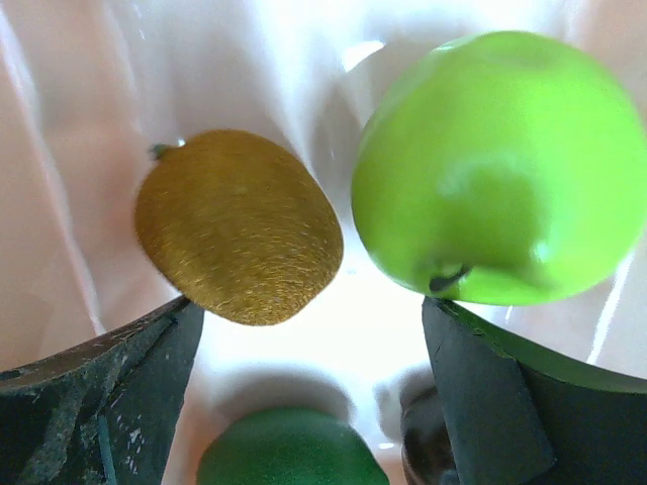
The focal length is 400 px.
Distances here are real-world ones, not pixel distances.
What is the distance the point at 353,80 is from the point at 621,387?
0.383 ft

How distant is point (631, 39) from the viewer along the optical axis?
0.452 ft

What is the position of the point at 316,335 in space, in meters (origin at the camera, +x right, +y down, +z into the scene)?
(-0.003, 0.042, 0.187)

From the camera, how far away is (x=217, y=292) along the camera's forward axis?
0.121 metres

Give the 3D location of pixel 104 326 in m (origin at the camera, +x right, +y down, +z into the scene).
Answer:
(-0.102, 0.038, 0.183)

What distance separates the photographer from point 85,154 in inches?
5.84

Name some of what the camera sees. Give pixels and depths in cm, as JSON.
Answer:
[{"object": "lime green fruit", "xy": [495, 167], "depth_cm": 9.9}, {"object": "brown fruit", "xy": [239, 227], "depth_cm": 11.9}]

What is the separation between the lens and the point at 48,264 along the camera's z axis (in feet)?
0.549

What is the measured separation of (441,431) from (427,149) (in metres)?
0.129

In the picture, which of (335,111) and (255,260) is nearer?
(255,260)

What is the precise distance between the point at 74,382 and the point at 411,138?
0.308 feet

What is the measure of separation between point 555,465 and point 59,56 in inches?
7.06

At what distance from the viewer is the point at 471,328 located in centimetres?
10.6

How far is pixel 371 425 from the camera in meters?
0.215

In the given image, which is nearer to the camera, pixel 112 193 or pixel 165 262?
pixel 165 262

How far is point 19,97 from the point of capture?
0.455 feet

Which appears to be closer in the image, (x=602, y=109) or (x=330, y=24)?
(x=602, y=109)

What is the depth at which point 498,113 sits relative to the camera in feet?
0.316
